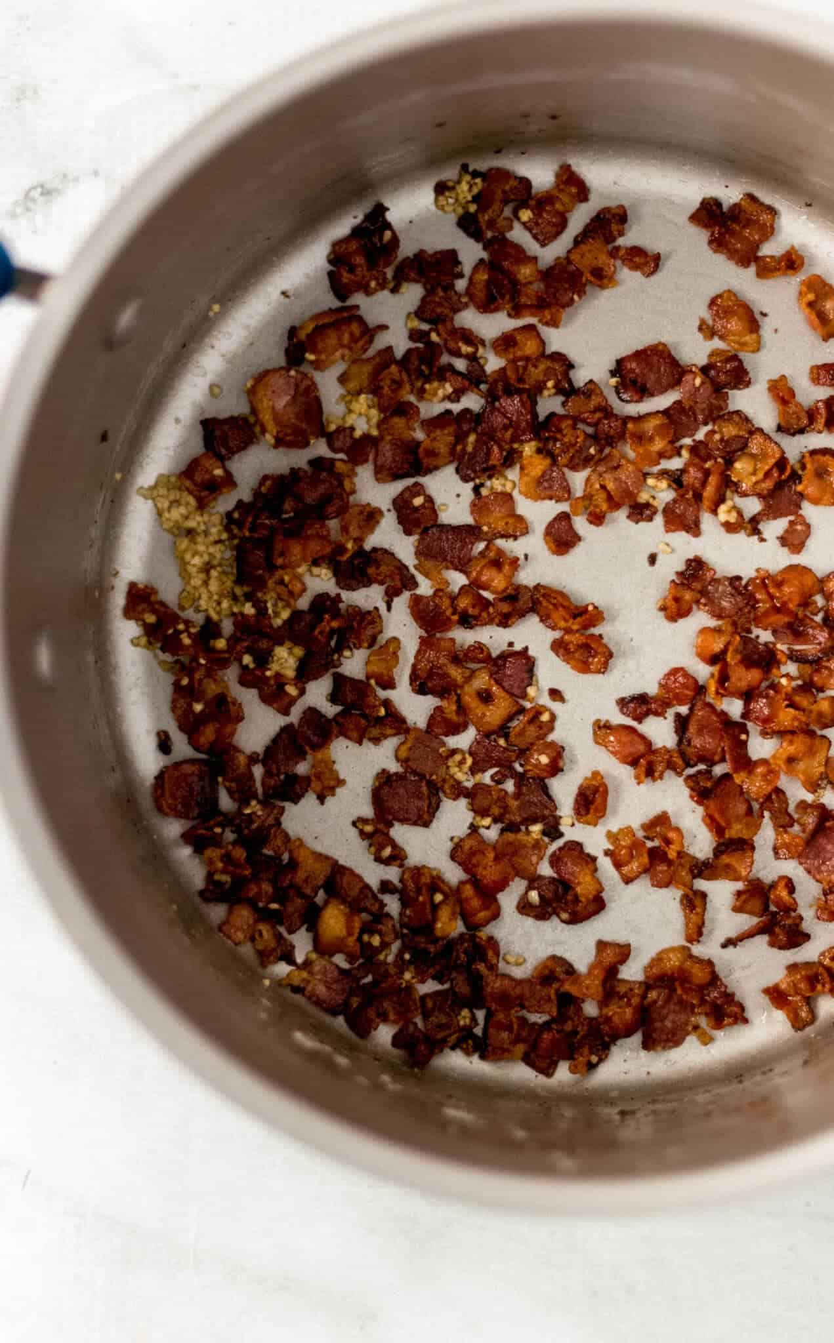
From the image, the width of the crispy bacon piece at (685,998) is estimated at 0.02 m.
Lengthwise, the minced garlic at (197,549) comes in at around 0.04 m.
